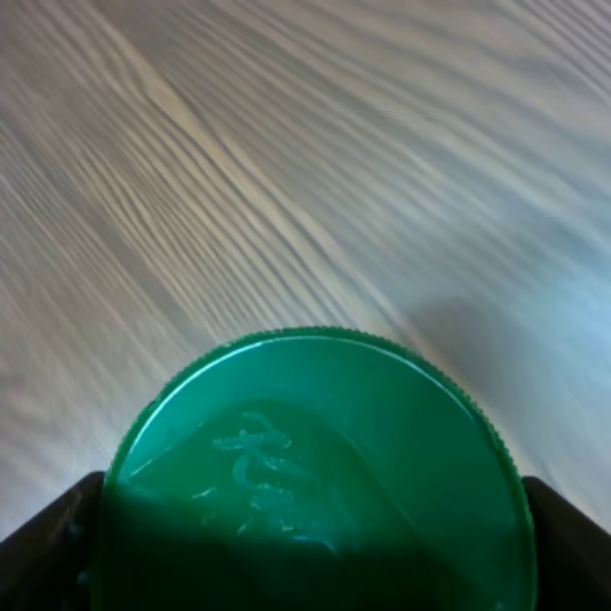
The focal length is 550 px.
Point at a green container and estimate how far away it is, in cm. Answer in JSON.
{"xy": [313, 491], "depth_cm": 7.9}
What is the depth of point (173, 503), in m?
0.081
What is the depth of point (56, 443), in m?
0.275
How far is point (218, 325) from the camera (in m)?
0.255
